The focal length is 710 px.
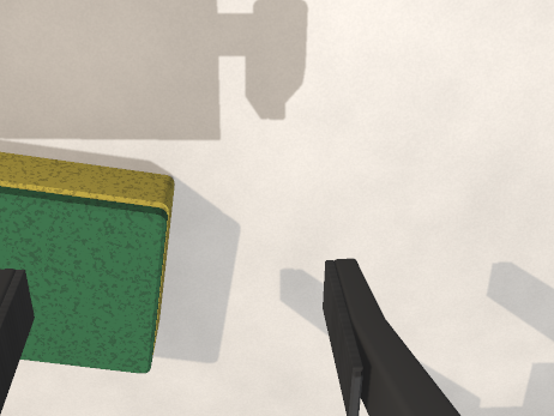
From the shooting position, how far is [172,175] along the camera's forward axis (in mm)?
225

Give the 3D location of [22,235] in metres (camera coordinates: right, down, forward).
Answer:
(-0.074, 0.008, 0.202)

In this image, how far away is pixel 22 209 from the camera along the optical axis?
0.198 meters

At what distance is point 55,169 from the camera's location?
213mm

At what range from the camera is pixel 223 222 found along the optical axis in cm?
23.4

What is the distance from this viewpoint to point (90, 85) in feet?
0.686

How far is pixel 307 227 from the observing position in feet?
0.774

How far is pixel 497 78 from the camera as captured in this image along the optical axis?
21.2 cm

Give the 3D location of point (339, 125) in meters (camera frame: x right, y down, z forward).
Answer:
(0.019, -0.025, 0.218)

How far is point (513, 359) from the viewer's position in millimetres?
267

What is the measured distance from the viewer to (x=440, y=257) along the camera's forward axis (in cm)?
24.3

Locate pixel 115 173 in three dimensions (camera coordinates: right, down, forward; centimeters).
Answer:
(-5.0, -1.1, 21.8)
